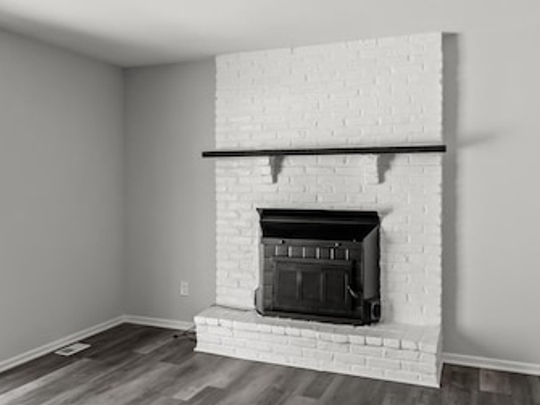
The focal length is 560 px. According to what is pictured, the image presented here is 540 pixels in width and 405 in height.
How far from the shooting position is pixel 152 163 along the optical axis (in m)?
5.09

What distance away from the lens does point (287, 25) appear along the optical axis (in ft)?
12.8

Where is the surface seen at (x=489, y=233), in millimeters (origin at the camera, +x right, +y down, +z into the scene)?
(1534, 213, 4246)

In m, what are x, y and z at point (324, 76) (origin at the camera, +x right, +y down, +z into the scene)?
(0.42, -1.00, 4.52)

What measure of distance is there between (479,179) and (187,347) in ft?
8.32

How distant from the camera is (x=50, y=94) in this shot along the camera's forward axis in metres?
4.16

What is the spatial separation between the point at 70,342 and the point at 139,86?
93.7 inches

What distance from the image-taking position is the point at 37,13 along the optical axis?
3.36 m

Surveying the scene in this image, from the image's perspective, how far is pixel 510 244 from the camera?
4.20m

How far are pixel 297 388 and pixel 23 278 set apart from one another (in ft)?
6.86

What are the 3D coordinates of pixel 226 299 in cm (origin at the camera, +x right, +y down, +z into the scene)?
(-39, 83, 480)

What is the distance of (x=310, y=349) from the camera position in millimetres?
4125

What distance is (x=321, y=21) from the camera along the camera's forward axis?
12.6ft

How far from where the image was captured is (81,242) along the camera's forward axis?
455 centimetres

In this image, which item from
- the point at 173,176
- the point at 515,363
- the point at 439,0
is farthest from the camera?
the point at 173,176

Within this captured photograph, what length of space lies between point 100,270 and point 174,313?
788 millimetres

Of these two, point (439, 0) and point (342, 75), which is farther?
point (342, 75)

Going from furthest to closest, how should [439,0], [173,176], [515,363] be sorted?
[173,176] > [515,363] > [439,0]

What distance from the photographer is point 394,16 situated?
3784mm

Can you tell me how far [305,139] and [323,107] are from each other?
0.95 feet

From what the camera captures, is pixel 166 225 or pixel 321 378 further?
pixel 166 225

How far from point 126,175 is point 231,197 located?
1.12m
